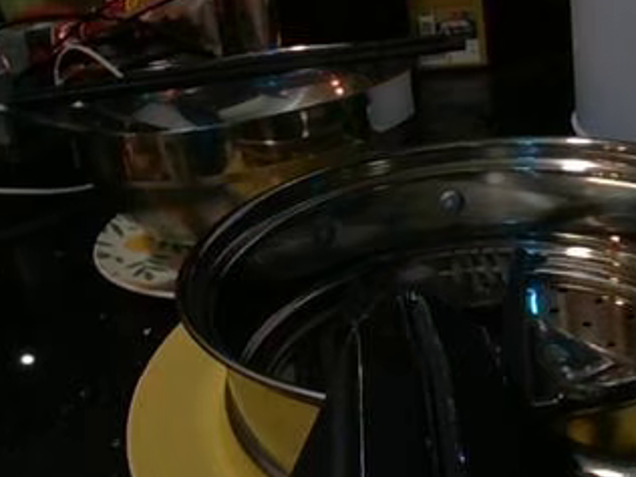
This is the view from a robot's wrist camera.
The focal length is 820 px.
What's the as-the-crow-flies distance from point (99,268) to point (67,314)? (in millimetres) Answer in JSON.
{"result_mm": 46}

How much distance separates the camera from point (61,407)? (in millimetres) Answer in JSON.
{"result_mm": 307}

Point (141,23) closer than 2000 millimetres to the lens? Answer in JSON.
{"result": true}

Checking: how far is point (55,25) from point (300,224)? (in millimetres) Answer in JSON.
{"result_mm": 636}

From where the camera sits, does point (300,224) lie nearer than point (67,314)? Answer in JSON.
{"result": true}

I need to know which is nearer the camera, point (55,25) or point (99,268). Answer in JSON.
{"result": "point (99,268)"}

